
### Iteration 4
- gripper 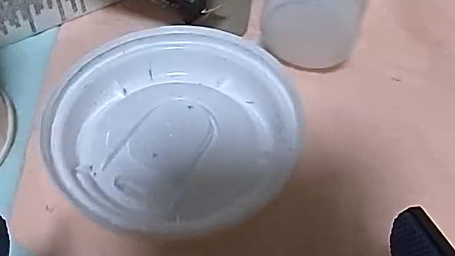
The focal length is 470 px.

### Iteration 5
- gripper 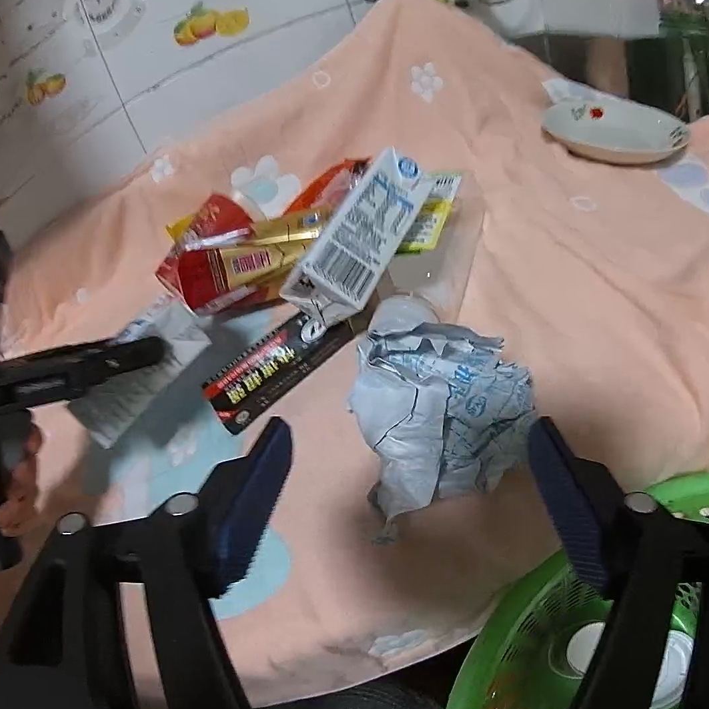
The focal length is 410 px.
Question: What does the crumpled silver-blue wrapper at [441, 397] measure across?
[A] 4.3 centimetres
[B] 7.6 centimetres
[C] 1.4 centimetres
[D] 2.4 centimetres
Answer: [B]

